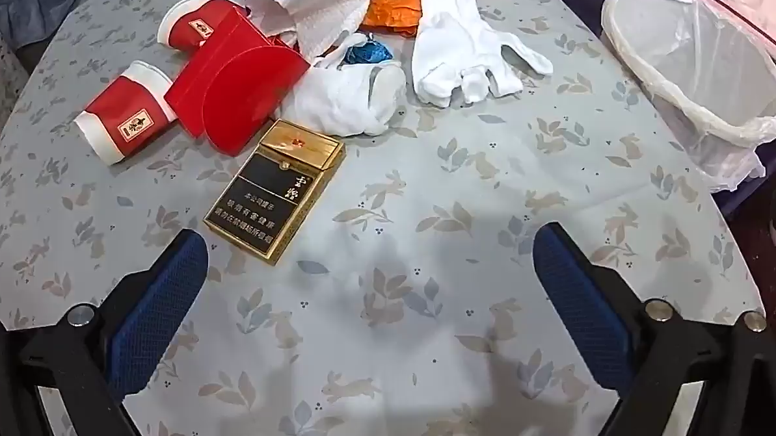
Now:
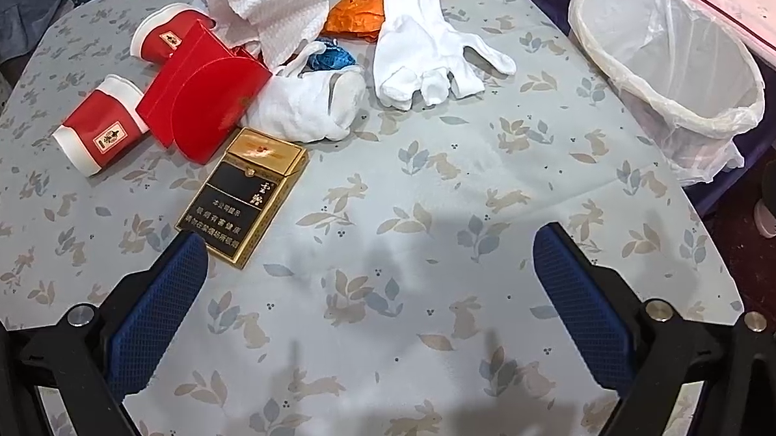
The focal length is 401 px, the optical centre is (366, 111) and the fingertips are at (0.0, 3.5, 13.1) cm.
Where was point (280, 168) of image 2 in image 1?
[317, 162]
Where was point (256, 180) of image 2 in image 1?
[292, 174]
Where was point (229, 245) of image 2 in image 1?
[262, 240]
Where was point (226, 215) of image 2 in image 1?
[258, 209]
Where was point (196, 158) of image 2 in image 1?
[227, 149]
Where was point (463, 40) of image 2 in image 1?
[501, 39]
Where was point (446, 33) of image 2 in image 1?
[484, 31]
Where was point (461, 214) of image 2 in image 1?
[500, 214]
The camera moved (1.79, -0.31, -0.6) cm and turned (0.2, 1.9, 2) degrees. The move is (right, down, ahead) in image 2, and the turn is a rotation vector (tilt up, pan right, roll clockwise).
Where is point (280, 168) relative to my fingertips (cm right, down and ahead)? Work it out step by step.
Same point in image 1: (317, 162)
Lens distortion: small
Without the rotation = (317, 162) rotated by (-0.2, -1.9, -2) degrees = (305, 166)
Parallax in x = 305 - 280 = 25 px
Pixels from centre = 305 - 366 = -61 px
Depth = (focal length * move right - pixels from centre * move ahead) / parallax = (401 * 1.79 - (-61) * (-0.6)) / 25 = (717.79 - 36.6) / 25 = 681.19 / 25 = 27.2 cm
Right of the camera: about -6.0 cm
Down from the camera: about 4.0 cm
Offset = (right, down, depth) - fingertips = (-6.0, 4.0, 27.2) - (0.0, 3.5, 13.1) = (-6.0, 0.5, 14.1) cm
Between the fingers? no
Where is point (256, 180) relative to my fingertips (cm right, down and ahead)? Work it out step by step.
Same point in image 1: (292, 174)
Lens distortion: too large to triangulate
Estimated depth: about 25.8 cm
Right of the camera: about -7.3 cm
Down from the camera: about 4.6 cm
Offset = (right, down, depth) - fingertips = (-7.3, 4.6, 25.8) - (0.0, 3.5, 13.1) = (-7.3, 1.1, 12.7) cm
Between the fingers? no
